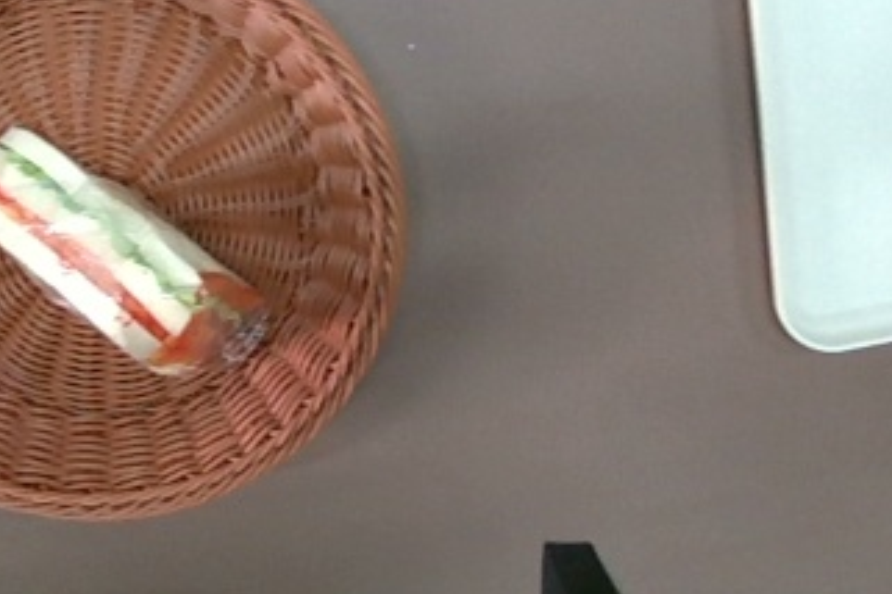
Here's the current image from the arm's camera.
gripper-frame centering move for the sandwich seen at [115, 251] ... Left: 6.5cm, down: 3.3cm.
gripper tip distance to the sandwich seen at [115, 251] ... 31.0cm.
